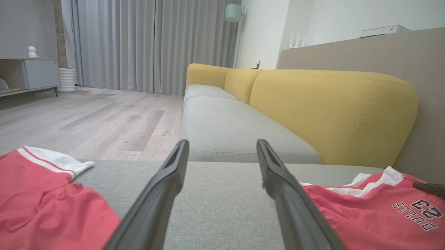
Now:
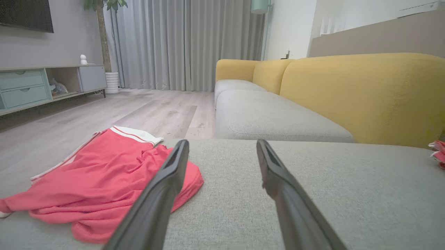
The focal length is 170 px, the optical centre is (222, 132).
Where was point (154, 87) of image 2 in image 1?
[118, 87]
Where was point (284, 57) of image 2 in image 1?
[255, 66]
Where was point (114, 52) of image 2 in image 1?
[73, 45]
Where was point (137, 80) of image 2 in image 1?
[99, 78]
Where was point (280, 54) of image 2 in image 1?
[251, 63]
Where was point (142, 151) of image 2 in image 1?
[44, 192]
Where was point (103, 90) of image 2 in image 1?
[55, 88]
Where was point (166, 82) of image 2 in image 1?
[132, 82]
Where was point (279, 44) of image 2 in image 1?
[251, 53]
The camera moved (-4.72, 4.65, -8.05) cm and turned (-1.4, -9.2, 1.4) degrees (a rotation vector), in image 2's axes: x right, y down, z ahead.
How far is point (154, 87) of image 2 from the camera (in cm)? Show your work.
Match in image 1: (118, 87)
Lens distortion: small
Without the rotation = (118, 87) rotated by (1.4, 9.2, -1.4) degrees = (151, 88)
Disparity in x = 151 - 154 = -3 px, too small to triangulate
Estimated depth: about 371.5 cm
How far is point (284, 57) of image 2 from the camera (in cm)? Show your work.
Match in image 1: (255, 66)
Lens distortion: small
Without the rotation = (255, 66) rotated by (1.4, 9.2, -1.4) degrees = (283, 57)
Disparity in x = 283 - 284 = -1 px, too small to triangulate
Estimated depth: about 236.9 cm
